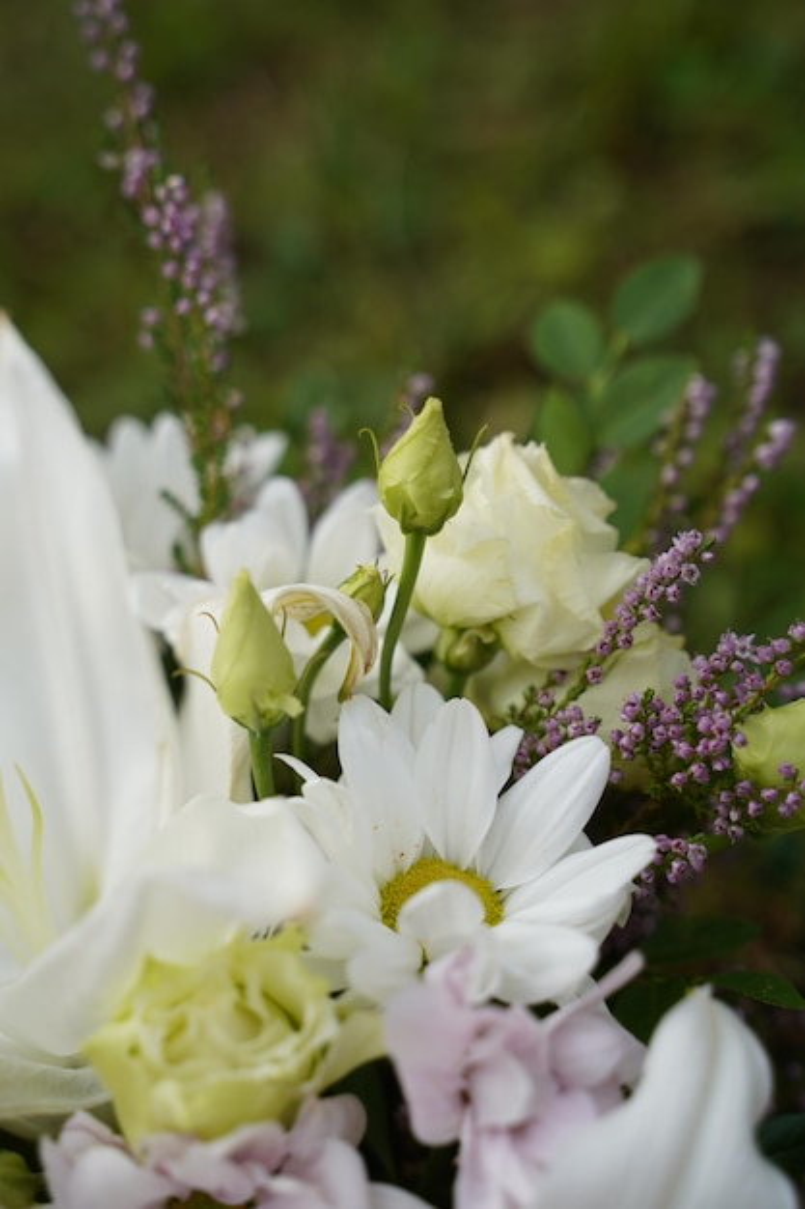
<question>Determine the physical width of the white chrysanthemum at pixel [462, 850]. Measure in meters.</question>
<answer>Approximately 0.057m</answer>
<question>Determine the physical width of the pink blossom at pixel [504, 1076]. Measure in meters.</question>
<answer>Approximately 0.035m</answer>
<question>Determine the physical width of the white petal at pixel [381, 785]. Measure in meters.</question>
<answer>Approximately 0.011m</answer>
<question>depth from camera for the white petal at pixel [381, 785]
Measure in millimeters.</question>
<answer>Approximately 392mm</answer>
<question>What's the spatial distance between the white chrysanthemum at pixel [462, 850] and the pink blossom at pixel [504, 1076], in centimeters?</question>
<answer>Approximately 6.2cm</answer>
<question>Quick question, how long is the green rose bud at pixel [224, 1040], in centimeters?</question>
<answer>Approximately 4.4cm</answer>
